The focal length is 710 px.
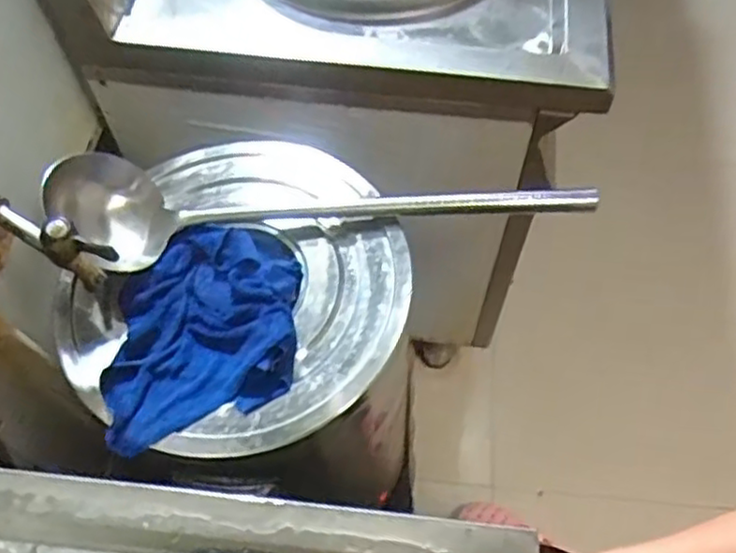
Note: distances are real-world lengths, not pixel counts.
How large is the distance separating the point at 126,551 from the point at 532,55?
0.59 m

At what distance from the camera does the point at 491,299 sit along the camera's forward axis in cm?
111.1

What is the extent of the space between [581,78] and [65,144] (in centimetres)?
57.8

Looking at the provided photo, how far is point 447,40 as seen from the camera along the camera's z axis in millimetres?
748

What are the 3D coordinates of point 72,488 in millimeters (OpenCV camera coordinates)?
(-210, 151, 505)

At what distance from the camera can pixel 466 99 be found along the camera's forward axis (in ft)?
2.41

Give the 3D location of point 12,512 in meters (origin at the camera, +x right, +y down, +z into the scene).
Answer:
(-0.249, 0.165, 0.497)

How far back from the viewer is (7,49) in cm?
72.0

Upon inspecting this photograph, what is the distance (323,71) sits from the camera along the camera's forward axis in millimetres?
715

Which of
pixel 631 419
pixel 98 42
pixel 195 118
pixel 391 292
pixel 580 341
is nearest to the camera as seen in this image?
pixel 391 292

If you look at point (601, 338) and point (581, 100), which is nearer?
point (581, 100)

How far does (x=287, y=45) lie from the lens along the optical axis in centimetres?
82.1

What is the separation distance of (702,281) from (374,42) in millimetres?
1847

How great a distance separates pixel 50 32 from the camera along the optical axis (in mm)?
731

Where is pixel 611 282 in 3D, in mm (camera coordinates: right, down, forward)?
(700, 17, 2036)

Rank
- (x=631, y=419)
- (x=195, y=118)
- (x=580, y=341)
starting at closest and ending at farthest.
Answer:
(x=195, y=118)
(x=580, y=341)
(x=631, y=419)

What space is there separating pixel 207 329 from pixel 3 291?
263 millimetres

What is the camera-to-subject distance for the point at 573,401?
6.769 ft

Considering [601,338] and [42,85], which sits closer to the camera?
[42,85]

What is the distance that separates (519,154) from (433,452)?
77.0 cm

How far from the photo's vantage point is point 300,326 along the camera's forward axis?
2.095ft

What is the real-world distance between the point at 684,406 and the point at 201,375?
2.31 meters

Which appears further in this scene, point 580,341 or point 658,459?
point 658,459
